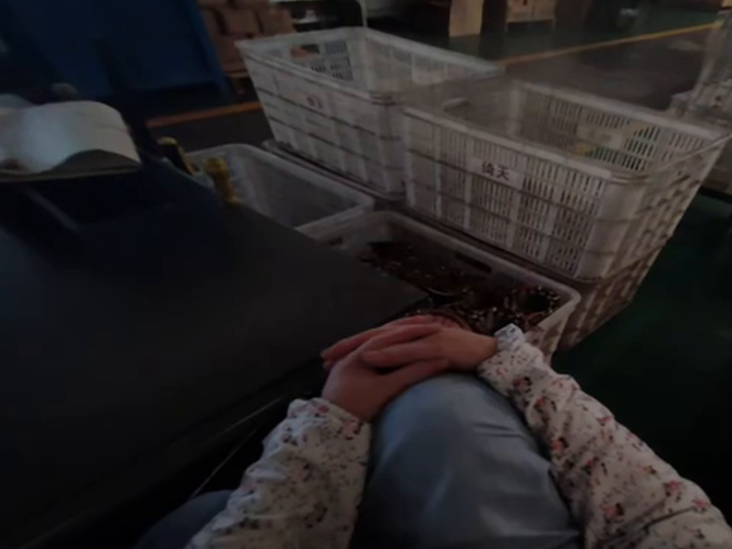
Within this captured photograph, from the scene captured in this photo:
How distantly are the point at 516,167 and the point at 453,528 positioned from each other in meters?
0.824

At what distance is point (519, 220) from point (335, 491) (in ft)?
2.702

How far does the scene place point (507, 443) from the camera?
0.274m

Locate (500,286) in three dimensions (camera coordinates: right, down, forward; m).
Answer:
(0.295, 0.029, 1.016)

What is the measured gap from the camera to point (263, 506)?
0.910ft

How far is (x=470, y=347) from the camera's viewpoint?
0.338 m

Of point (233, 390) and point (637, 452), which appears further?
point (233, 390)

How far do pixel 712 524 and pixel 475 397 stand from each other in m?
0.185

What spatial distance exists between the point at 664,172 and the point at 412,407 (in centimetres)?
74.8

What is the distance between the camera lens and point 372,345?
350 mm

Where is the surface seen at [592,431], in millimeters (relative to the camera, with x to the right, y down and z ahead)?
(154, 142, 281)

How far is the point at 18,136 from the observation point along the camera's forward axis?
70.4 cm

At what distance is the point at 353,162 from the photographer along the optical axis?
4.287ft

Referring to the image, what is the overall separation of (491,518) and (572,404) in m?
0.118

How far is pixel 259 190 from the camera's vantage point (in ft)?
5.311

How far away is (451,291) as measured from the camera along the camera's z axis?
41.93 inches

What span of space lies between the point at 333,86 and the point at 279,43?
41.1 centimetres

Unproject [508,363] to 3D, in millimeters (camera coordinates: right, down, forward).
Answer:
(104, 86, 328)

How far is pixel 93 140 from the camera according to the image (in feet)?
2.283
